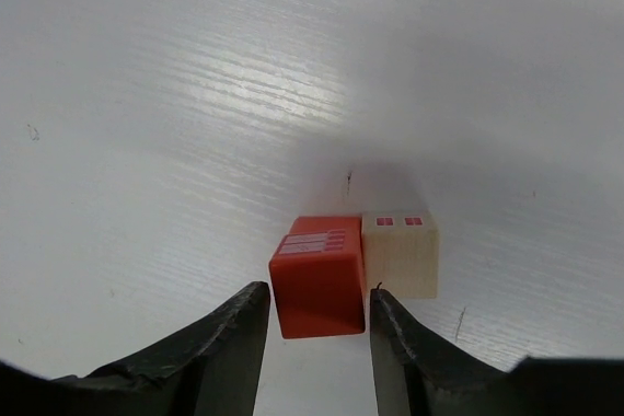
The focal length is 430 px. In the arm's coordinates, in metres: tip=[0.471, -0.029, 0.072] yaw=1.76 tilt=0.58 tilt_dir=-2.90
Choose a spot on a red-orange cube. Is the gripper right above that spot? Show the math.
Red-orange cube: at (318, 276)
Where the gripper would land: (316, 295)
Gap right in the picture ≈ 0.001 m
Gap up in the picture ≈ 0.009 m
Picture right, in the arm's axes = (cos(yaw), sin(yaw)) = (cos(1.76), sin(1.76)) = (-0.188, 0.982)
Picture up, in the arm's axes = (-sin(yaw), cos(yaw)) = (-0.982, -0.188)
Move = gap right × picture right + gap up × picture up = 0.001 × (-0.188, 0.982) + 0.009 × (-0.982, -0.188) = (-0.009, -0.001) m
Goal = tip + move = (0.471, -0.029) + (-0.009, -0.001) = (0.462, -0.030) m
Distance to move = √((-0.009)² + (-0.001)²) = 0.009 m
Lined up (within 0.02 m)? 0.009 < 0.02, so yes
